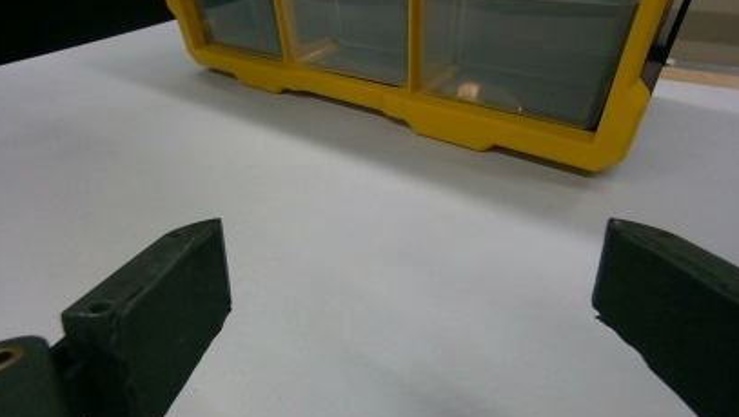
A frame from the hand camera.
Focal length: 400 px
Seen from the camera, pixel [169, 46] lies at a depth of 48.4 centimeters.
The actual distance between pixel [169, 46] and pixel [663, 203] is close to 52.6 centimeters.
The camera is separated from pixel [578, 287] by 16.7 centimeters.
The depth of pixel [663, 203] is 20.3 centimeters.
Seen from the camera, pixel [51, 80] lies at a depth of 41.1 centimeters.
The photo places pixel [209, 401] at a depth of 14.0 centimeters.
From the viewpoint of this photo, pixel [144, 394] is 6.1 centimeters away.
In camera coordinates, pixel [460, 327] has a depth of 15.6 centimeters.
